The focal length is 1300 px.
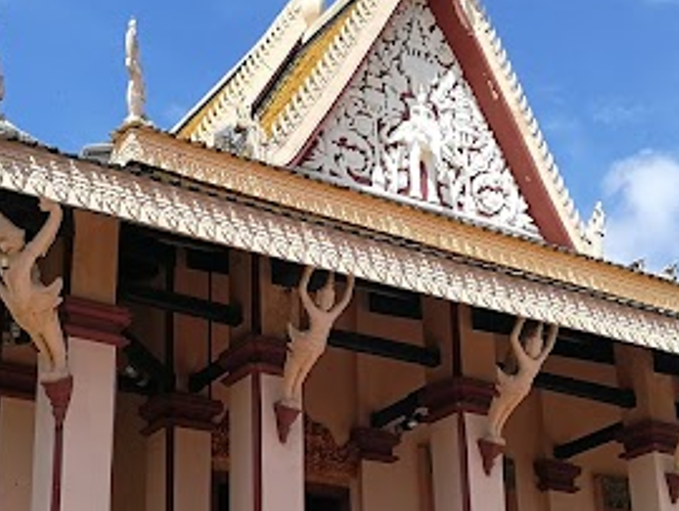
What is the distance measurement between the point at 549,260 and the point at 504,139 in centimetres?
263

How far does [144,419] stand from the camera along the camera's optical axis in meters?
9.90

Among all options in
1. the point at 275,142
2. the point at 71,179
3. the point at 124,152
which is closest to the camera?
the point at 71,179

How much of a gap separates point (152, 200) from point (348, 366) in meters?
3.85

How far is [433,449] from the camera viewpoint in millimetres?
9847

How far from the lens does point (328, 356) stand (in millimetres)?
11007

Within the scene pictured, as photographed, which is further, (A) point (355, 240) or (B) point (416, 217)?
(B) point (416, 217)

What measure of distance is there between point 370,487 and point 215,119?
404 centimetres

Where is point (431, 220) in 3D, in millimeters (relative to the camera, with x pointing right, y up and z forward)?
(721, 272, 10334)

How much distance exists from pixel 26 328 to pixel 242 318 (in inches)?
67.2

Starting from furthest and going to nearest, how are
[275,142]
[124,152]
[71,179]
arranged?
[275,142] → [124,152] → [71,179]

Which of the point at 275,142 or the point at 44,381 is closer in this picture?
the point at 44,381

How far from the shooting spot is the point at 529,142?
13030mm

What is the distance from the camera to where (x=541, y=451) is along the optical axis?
1215 cm

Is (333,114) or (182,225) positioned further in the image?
(333,114)

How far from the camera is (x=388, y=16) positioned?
12362mm

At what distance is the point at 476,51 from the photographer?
1308cm

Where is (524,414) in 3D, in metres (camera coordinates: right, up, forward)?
(1.73, -1.49, 12.17)

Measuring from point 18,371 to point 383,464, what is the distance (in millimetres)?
3430

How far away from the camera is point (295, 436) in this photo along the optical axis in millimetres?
8571

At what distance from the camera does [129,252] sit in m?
9.31

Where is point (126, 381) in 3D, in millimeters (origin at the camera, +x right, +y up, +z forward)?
(-1654, -977, 10061)

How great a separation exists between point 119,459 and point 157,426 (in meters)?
0.59
